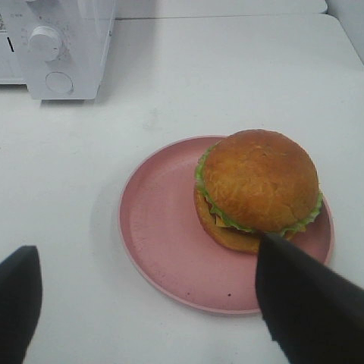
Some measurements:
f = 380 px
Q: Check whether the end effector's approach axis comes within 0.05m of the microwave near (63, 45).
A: no
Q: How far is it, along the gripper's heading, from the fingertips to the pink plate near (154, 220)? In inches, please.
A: It's 10.5in.
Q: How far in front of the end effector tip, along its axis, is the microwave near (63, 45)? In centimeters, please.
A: It's 38.9cm.
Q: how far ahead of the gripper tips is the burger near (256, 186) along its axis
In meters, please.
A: Approximately 0.193m.
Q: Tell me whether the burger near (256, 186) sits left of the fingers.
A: no
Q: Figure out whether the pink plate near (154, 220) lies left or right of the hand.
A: My answer: right.
